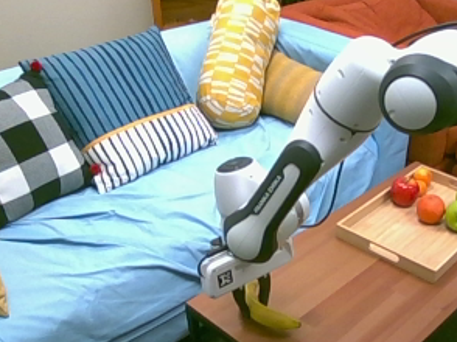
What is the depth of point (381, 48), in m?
0.847
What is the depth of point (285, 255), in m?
1.249
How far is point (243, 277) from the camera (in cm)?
120.2
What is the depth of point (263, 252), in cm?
101.4
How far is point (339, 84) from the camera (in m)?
0.878
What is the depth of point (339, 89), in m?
0.879
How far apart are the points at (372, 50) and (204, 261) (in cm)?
51.4
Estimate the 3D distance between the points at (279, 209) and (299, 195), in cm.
4.3
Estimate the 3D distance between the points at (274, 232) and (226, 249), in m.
0.201
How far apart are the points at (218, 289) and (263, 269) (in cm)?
10.3
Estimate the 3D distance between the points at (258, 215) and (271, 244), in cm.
5.5
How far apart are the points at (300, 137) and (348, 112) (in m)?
0.084
